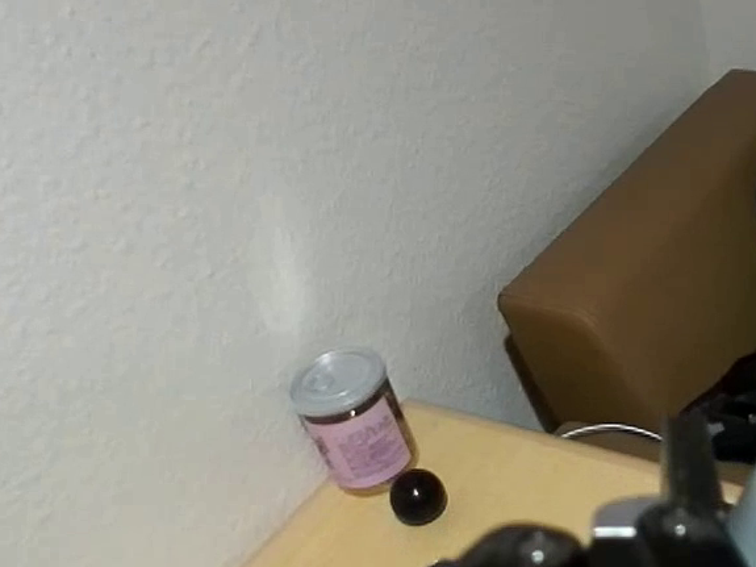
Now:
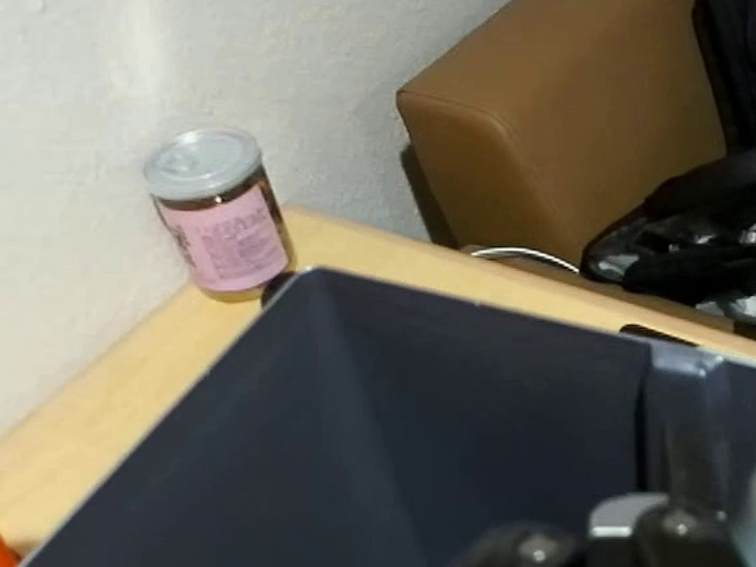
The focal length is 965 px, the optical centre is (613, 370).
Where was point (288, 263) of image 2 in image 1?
[411, 458]
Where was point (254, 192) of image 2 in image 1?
[381, 403]
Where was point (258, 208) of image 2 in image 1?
[385, 415]
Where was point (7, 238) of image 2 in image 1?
[183, 461]
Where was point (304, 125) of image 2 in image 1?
[420, 331]
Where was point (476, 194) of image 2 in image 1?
[571, 377]
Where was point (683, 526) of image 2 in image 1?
on the gripper
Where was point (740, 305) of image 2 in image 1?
out of view
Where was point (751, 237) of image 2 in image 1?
out of view
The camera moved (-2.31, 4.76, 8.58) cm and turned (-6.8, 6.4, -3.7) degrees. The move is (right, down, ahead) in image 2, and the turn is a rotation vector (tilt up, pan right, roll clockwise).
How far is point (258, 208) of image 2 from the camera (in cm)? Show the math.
Match in image 1: (385, 415)
Lens distortion: small
Corrected for the turn = (385, 415) rotated by (6.8, -6.4, 3.7) degrees = (268, 281)
Shift in y = 281 − 208 = 73 px
Pixels from centre = 281 − 370 = -89 px
Depth = (focal length × move down − pixels from centre × move ahead) / shift = (965 × 4.76 − (-89) × 8.58) / 73 = (4593.4 − (-763.62)) / 73 = 5357.02 / 73 = 73.4 cm
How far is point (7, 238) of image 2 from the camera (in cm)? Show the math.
Match in image 1: (183, 461)
Lens distortion: small
Corrected for the turn = (183, 461) rotated by (6.8, -6.4, 3.7) degrees = (46, 315)
Shift in y = 315 − 238 = 77 px
Pixels from centre = 315 − 370 = -55 px
Depth = (focal length × move down − pixels from centre × move ahead) / shift = (965 × 4.76 − (-55) × 8.58) / 77 = (4593.4 − (-471.9)) / 77 = 5065.3 / 77 = 65.8 cm
